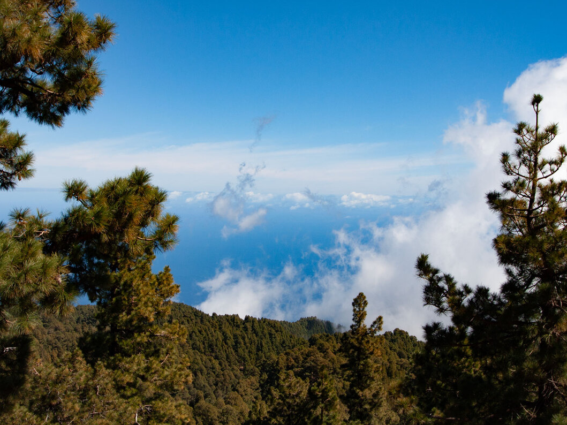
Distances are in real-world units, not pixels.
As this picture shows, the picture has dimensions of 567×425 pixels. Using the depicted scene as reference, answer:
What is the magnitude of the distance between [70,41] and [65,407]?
7.07 meters

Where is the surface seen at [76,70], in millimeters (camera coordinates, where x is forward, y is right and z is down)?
(4142, -2534, -1739)

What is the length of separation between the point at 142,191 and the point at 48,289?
4.61 ft

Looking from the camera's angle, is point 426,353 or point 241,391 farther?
point 241,391

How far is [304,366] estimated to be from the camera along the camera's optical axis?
122 ft

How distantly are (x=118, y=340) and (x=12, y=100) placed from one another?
22.7 feet

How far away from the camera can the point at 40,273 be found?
315 cm

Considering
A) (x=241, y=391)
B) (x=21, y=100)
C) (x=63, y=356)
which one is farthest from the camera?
(x=241, y=391)

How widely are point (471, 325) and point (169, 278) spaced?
8.14 metres

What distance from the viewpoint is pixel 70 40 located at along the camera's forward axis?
370cm

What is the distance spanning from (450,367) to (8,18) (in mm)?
7513

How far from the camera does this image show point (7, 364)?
14.1 feet

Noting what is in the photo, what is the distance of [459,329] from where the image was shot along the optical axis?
527 cm

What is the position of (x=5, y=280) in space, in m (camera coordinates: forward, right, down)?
(2.96, -2.44, 0.59)

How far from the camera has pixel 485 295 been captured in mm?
5058

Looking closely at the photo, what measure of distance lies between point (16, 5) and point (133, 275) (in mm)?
6671

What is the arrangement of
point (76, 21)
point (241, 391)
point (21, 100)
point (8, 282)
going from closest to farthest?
point (8, 282), point (76, 21), point (21, 100), point (241, 391)

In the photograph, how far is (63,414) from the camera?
7031 mm

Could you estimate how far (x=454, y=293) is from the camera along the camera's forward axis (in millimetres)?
5190

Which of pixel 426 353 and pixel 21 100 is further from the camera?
pixel 426 353

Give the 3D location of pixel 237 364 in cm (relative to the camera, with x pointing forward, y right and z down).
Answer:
(7347, -993, 3313)

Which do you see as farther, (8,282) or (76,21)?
(76,21)

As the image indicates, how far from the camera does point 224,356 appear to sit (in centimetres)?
7222
